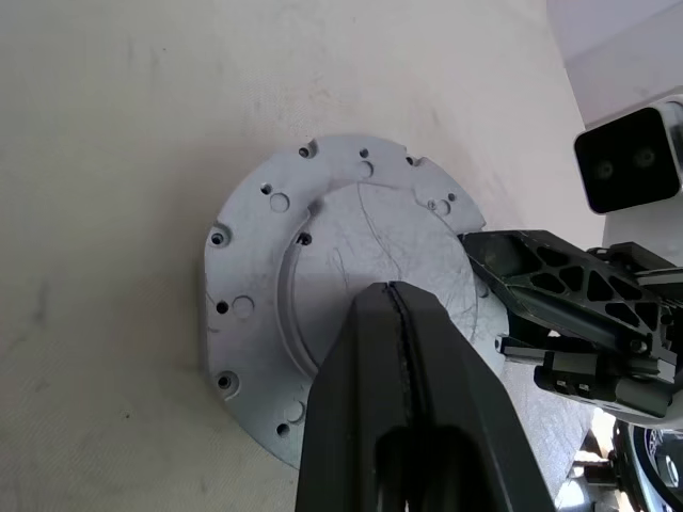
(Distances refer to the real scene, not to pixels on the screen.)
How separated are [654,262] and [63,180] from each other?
182 millimetres

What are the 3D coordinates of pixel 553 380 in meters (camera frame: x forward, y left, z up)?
(0.145, -0.074, -0.042)

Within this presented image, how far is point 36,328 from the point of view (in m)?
0.095

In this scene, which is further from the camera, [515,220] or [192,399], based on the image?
[515,220]

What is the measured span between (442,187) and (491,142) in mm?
188

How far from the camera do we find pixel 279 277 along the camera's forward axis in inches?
4.22

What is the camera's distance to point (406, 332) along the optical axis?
0.074 meters

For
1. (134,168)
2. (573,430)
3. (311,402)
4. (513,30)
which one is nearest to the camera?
(311,402)

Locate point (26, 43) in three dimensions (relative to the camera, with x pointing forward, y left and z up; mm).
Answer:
(107, 81, 55)

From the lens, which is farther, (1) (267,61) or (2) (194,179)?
(1) (267,61)

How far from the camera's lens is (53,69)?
110 millimetres

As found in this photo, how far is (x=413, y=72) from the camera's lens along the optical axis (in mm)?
244

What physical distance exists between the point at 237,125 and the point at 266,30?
0.050 m

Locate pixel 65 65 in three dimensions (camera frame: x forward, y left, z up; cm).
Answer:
(11.2, 7.4, 5.2)

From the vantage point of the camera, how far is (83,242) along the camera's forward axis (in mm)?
106

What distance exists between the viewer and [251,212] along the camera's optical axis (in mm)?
109

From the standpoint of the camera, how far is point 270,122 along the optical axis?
0.159m

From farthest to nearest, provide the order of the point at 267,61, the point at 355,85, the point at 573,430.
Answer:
the point at 573,430, the point at 355,85, the point at 267,61

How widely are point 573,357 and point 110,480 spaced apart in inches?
5.43

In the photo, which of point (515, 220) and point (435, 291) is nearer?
point (435, 291)

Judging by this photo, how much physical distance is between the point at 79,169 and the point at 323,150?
0.065 metres

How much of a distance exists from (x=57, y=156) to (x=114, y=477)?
81 mm

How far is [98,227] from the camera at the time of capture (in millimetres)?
109
